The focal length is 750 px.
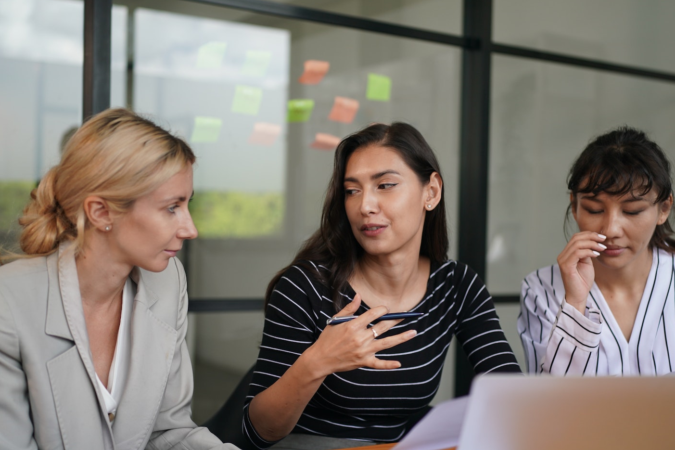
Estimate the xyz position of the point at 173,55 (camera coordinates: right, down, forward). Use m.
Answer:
(-0.59, -0.61, 2.77)

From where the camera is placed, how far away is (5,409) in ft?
4.34

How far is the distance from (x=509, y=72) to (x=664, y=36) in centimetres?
109

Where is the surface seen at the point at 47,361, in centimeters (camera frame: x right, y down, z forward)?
(-52, 24, 136)

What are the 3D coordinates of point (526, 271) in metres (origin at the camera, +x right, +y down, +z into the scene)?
(0.89, 0.22, 3.50)

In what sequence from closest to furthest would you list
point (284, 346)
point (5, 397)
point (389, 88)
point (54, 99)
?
point (5, 397), point (284, 346), point (54, 99), point (389, 88)

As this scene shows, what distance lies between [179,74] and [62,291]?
4.98 feet

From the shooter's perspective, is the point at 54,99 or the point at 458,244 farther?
the point at 458,244

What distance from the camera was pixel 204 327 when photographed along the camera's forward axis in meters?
2.86

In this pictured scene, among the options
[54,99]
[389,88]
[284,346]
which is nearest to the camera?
[284,346]

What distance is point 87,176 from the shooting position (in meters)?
1.46

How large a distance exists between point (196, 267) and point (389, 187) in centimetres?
124

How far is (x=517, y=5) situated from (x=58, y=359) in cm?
276

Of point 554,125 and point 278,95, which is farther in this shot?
point 554,125

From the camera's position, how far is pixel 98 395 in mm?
1393

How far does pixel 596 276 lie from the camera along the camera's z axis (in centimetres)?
187

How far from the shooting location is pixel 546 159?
3571 mm

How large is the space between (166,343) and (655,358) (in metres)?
1.13

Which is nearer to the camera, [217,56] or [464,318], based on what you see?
[464,318]

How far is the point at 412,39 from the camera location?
3.19m

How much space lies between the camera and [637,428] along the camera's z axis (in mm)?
955

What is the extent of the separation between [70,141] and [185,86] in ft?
4.29

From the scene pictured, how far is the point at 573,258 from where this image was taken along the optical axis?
67.4 inches
